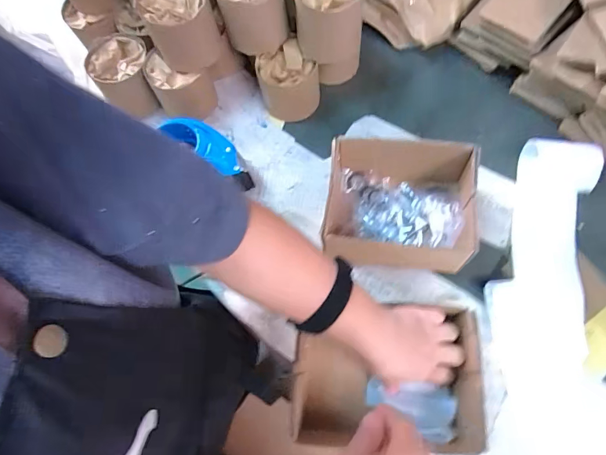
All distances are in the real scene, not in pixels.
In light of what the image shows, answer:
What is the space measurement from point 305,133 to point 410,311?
34.5cm

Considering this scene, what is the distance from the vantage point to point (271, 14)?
54.8cm

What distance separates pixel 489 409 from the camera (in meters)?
0.463

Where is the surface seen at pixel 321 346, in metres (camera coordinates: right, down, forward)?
(0.024, 0.156, 0.491)

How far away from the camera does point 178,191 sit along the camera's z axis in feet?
0.838

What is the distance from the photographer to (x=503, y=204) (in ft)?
1.821

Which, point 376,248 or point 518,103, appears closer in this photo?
point 376,248

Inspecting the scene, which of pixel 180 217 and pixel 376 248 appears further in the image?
pixel 376 248

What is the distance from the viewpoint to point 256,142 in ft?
2.068

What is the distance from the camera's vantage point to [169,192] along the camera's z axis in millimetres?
250

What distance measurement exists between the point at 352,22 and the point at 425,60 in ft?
0.642

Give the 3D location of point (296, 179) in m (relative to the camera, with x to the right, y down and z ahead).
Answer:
(-0.009, -0.071, 0.600)

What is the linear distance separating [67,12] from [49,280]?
636 millimetres

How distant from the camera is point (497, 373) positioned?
47.7cm

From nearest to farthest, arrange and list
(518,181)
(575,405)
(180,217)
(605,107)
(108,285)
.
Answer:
(108,285) → (180,217) → (575,405) → (605,107) → (518,181)

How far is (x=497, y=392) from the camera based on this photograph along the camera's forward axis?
46.7 cm

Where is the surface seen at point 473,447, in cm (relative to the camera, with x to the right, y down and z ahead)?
(17.4, 22.6, 37.7)

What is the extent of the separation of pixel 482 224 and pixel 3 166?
540mm

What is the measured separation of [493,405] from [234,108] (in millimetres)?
576

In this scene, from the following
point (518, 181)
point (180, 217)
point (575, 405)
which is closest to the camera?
point (180, 217)

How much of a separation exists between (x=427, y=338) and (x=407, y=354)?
41 millimetres

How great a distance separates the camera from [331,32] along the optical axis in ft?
1.727
